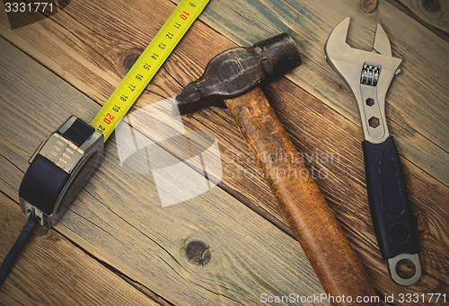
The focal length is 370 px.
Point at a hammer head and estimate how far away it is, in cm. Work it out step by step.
Location: (240, 72)
Endpoints: (177, 103), (295, 45)
Span in the image = √((295 − 177)² + (103 − 45)²) = 131 px
True span ≈ 10.1 cm
Depth = focal length × true span ÷ span in the image = 370 × 10.1 ÷ 131 = 28.5 cm
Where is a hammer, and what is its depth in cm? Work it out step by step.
Location: (284, 170)
Endpoints: (224, 52), (354, 302)
Span in the image = √((354 − 224)² + (302 − 52)²) = 282 px
True span ≈ 20.9 cm
Depth = focal length × true span ÷ span in the image = 370 × 20.9 ÷ 282 = 27.4 cm
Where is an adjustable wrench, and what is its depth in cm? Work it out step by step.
Location: (378, 144)
Endpoints: (347, 17), (407, 284)
Span in the image = √((407 − 347)² + (284 − 17)²) = 274 px
True span ≈ 21.9 cm
Depth = focal length × true span ÷ span in the image = 370 × 21.9 ÷ 274 = 29.6 cm
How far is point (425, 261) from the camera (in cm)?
30.2
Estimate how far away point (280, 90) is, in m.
0.32
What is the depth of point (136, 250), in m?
0.30
